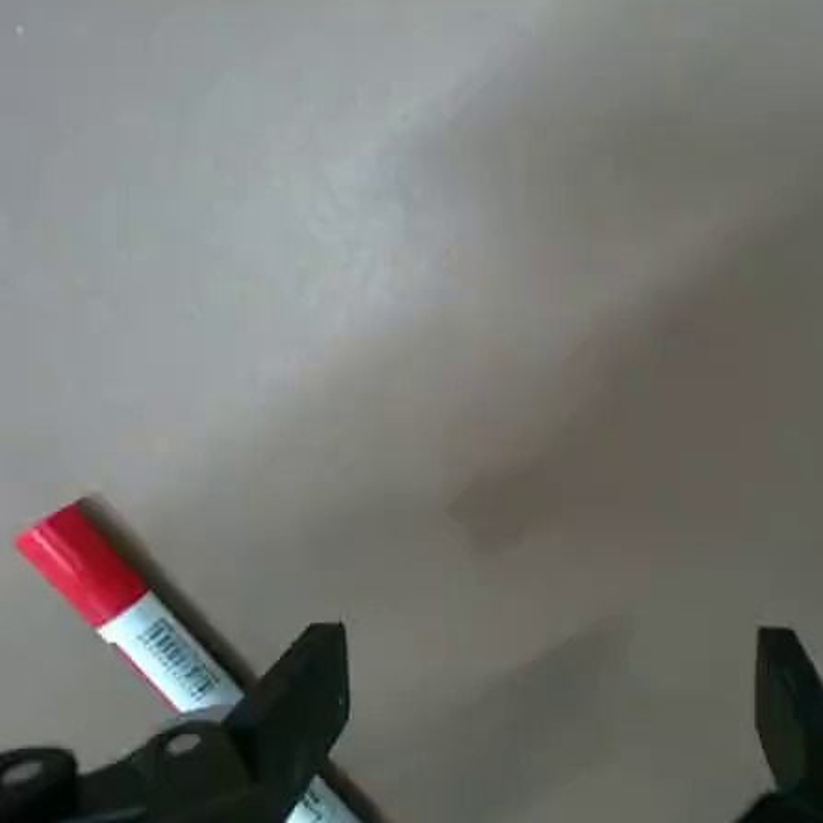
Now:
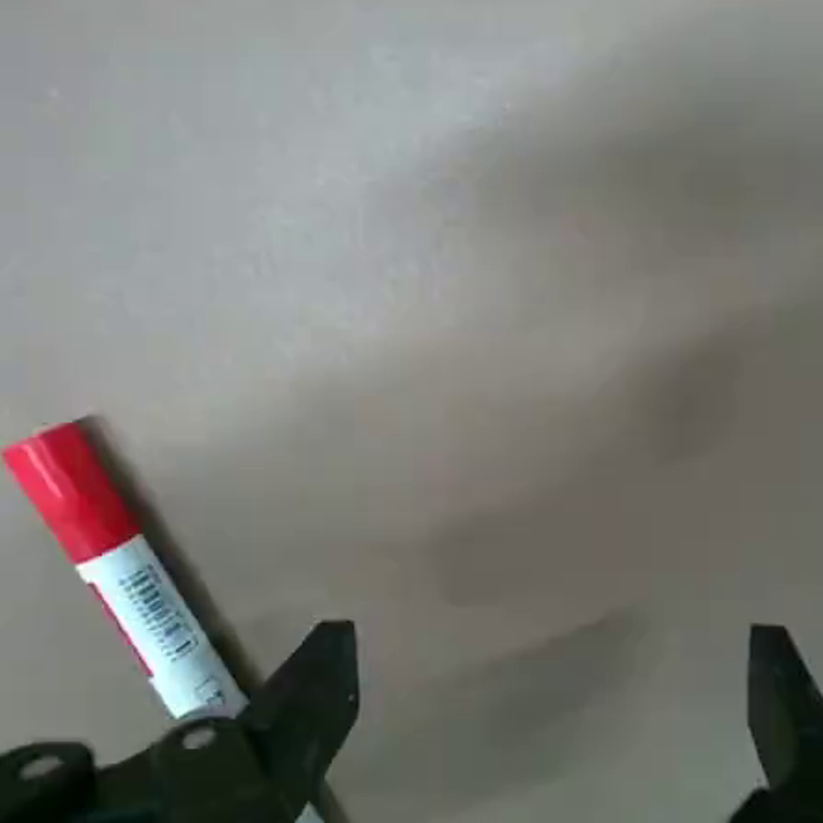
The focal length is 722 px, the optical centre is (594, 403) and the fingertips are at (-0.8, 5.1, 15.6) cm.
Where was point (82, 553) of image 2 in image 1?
[99, 617]
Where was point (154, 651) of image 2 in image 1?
[179, 693]
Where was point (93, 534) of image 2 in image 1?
[107, 600]
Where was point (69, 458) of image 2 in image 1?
[75, 538]
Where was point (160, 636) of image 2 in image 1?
[182, 679]
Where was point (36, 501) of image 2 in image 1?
[49, 577]
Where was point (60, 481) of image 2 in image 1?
[69, 558]
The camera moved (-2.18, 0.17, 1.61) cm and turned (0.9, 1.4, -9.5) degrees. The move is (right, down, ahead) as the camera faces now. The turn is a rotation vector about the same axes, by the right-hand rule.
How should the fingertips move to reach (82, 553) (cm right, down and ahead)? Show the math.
Match in image 1: (99, 617)
Lens distortion: small
With the camera's turn undone = (99, 617) rotated by (-0.9, -1.4, 9.5) degrees = (40, 545)
Shift in x = 40 − 82 = -42 px
Pixels from centre = 40 − 594 = -554 px
Depth = (focal length × move right − pixels from centre × move ahead) / shift = (722 × (-2.18) − (-554) × 1.61) / (-42) = (-1573.96 − (-891.94)) / (-42) = -682.02 / (-42) = 16.2 cm
Right of the camera ≈ -11.7 cm
Down from the camera ≈ 3.4 cm
Offset = (right, down, depth) − fingertips = (-11.7, 3.4, 16.2) − (-0.8, 5.1, 15.6) = (-10.9, -1.7, 0.6) cm
Is that point where the fingertips would close? no
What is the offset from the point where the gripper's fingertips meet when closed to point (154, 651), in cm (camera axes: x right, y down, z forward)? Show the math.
Match in image 1: (179, 693)
Lens distortion: small
With the camera's turn undone = (179, 693) rotated by (-0.9, -1.4, 9.5) degrees = (108, 635)
Shift in x = 108 − 154 = -46 px
Pixels from centre = 108 − 594 = -486 px
Depth = (focal length × move right − pixels from centre × move ahead) / shift = (722 × (-2.18) − (-486) × 1.61) / (-46) = (-1573.96 − (-782.46)) / (-46) = -791.5 / (-46) = 17.2 cm
Right of the camera ≈ -10.7 cm
Down from the camera ≈ 6.0 cm
Offset = (right, down, depth) − fingertips = (-10.7, 6.0, 17.2) − (-0.8, 5.1, 15.6) = (-9.9, 0.9, 1.6) cm
Is that point where the fingertips would close? no
